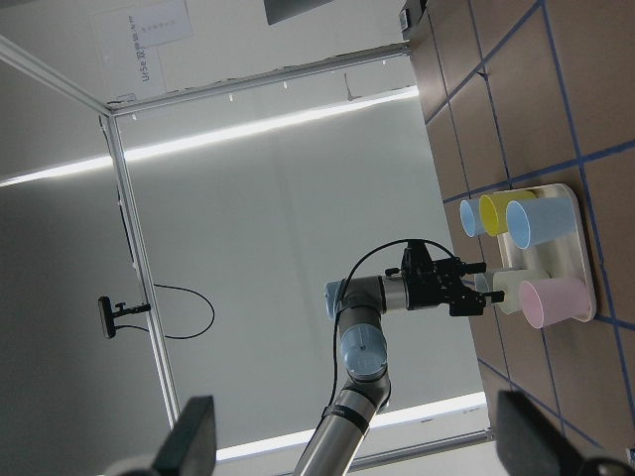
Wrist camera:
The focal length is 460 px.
The point at 61,213 — depth (m)? -> ~2.58 metres
The point at 264,77 or the point at 295,287, farther from camera? -> the point at 295,287
Is the point at 600,15 more distant from the camera than 0.88 metres? -> no
Compute the depth of the point at 617,134 in camera coordinates. [m] -> ~0.57 metres
Give me the depth of the point at 572,451. [m] -> ~0.11 metres
does the point at 211,48 sit further than 3.8 metres away from the lens -> no
